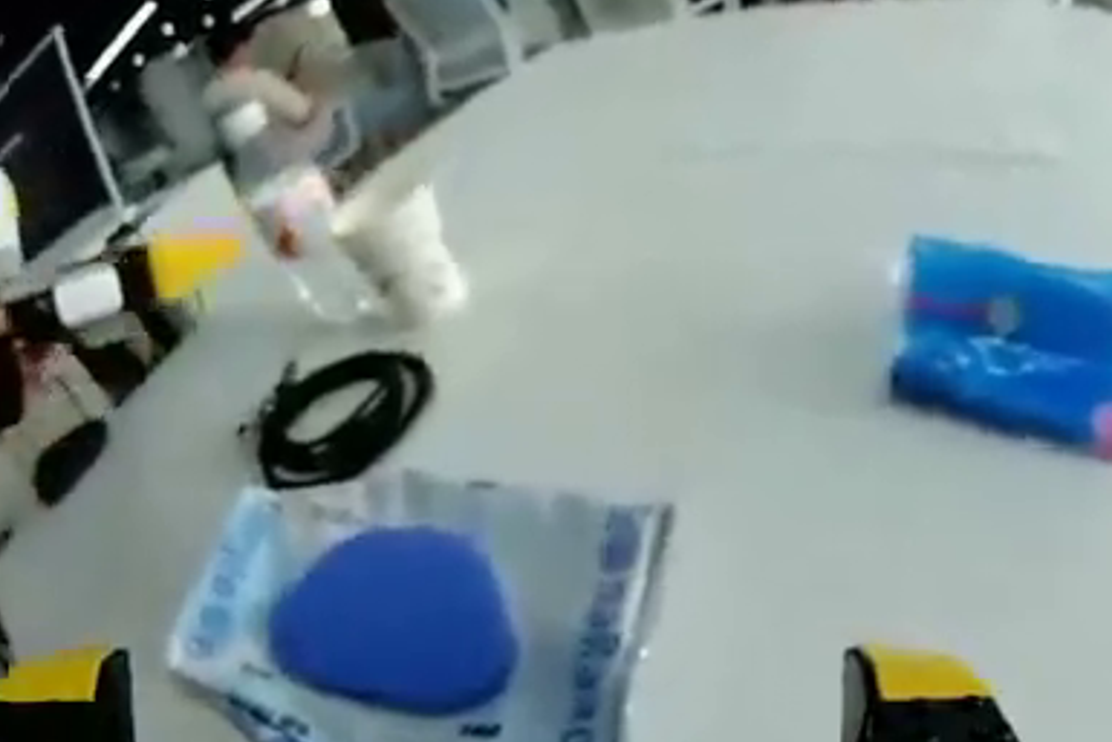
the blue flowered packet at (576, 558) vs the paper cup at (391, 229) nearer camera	blue flowered packet
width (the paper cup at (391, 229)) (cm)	6
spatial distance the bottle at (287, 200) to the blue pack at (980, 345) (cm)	40
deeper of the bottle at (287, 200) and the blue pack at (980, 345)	bottle
